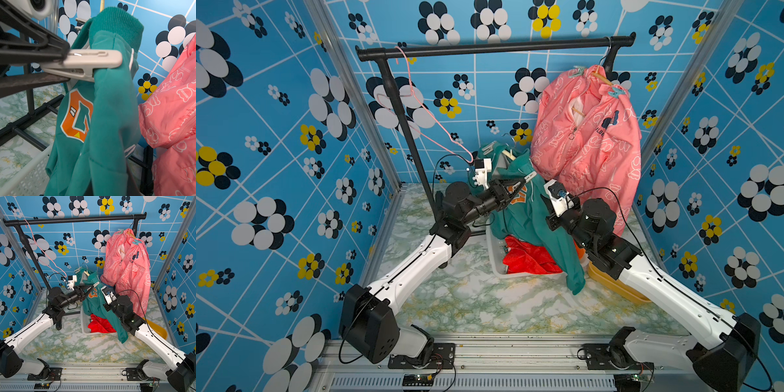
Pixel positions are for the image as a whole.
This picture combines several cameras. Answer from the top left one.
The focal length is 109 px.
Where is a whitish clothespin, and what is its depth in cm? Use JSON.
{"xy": [89, 62], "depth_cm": 7.8}
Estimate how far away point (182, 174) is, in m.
0.215
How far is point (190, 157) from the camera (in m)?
0.202
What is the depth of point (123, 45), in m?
0.101
